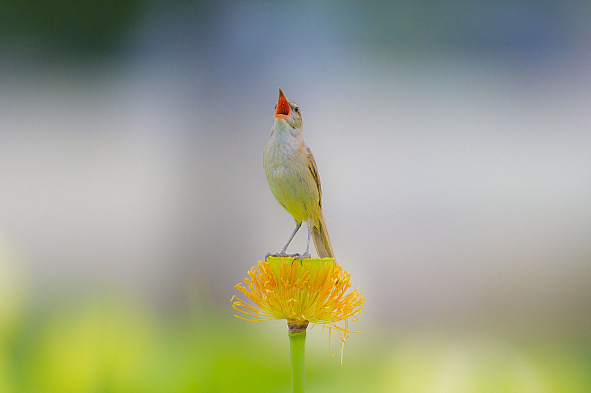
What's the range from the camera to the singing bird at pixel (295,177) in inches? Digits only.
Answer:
22.9
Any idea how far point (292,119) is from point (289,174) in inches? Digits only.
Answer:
2.1
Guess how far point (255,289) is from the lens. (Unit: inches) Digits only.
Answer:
21.3
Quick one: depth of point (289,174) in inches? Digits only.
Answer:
22.8
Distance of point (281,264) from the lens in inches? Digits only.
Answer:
21.1
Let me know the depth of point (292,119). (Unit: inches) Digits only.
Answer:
22.9
